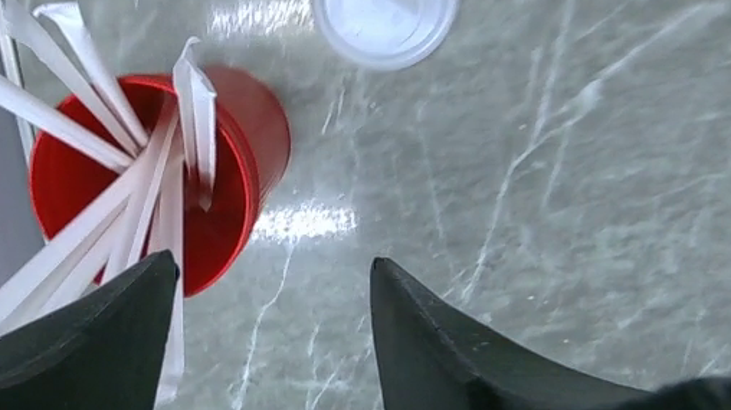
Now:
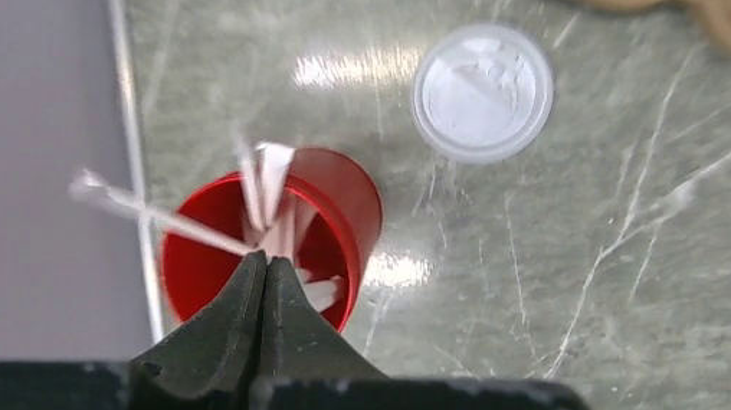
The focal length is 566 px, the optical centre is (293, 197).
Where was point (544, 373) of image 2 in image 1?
[463, 288]
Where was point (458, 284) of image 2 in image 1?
[373, 203]
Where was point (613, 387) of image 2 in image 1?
[530, 296]
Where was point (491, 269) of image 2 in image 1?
[406, 186]
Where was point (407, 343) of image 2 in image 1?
[325, 269]
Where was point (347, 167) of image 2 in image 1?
[249, 86]
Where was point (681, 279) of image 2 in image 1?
[591, 182]
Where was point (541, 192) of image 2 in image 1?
[453, 100]
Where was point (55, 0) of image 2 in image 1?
out of view
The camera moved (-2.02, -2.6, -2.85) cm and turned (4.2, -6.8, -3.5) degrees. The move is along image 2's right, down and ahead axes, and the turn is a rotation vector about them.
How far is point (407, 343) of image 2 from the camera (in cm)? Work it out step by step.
Same point in image 1: (325, 269)
Lens distortion: small
Without the rotation = (325, 269) rotated by (-4.2, 6.8, 3.5) degrees = (388, 317)
Parallax in y = 317 - 343 = -26 px
Pixels from centre = 317 - 197 = 120 px
Depth = (focal length * move down - pixels from centre * move ahead) / parallax = (566 * (-2.6) - 120 * (-2.85)) / (-26) = (-1471.6 - (-342)) / (-26) = -1129.6 / (-26) = 43.4 cm
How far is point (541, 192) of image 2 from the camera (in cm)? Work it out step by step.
Same point in image 1: (453, 100)
Lens distortion: small
Without the rotation = (453, 100) rotated by (-4.2, 6.8, 3.5) degrees = (531, 151)
Parallax in y = 151 - 192 = -41 px
Pixels from centre = 151 - 197 = -46 px
Depth = (focal length * move down - pixels from centre * move ahead) / parallax = (566 * (-2.6) - (-46) * (-2.85)) / (-41) = (-1471.6 - 131.1) / (-41) = -1602.7 / (-41) = 39.1 cm
